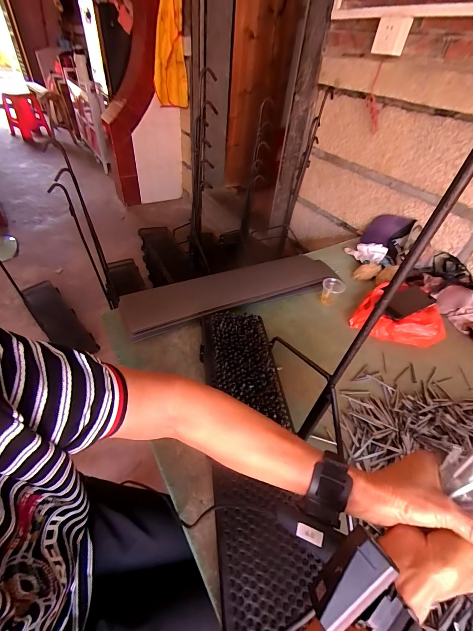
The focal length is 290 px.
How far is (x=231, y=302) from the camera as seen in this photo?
31.07 inches

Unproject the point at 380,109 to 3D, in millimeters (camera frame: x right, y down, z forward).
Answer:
(532, -758, 1063)

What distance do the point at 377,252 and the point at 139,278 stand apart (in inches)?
41.64

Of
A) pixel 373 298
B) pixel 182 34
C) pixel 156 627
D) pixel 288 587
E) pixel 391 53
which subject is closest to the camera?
pixel 288 587

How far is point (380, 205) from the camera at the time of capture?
3.774 feet

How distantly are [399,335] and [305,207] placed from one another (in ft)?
2.90

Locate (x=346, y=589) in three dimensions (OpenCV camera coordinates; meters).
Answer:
(0.082, 0.204, 0.214)

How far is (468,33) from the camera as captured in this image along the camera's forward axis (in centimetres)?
81.9

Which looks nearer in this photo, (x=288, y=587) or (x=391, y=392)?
(x=288, y=587)

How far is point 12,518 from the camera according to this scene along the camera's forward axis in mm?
217

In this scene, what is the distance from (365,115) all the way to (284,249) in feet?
2.13

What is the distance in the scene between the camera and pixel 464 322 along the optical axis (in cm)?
81.2

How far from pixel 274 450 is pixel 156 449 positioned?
1.009 feet

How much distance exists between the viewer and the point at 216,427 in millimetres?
303

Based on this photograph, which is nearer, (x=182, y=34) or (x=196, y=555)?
(x=196, y=555)

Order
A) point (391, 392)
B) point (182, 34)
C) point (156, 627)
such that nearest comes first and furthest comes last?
point (156, 627) < point (391, 392) < point (182, 34)

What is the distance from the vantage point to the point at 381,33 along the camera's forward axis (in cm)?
109.5

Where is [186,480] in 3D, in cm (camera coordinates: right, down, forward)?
(-8.5, 27.8, 48.7)

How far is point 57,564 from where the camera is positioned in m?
0.27

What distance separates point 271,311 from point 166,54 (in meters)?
1.64

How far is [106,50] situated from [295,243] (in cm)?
143.6

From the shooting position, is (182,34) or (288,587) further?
(182,34)

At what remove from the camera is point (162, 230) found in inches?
54.17
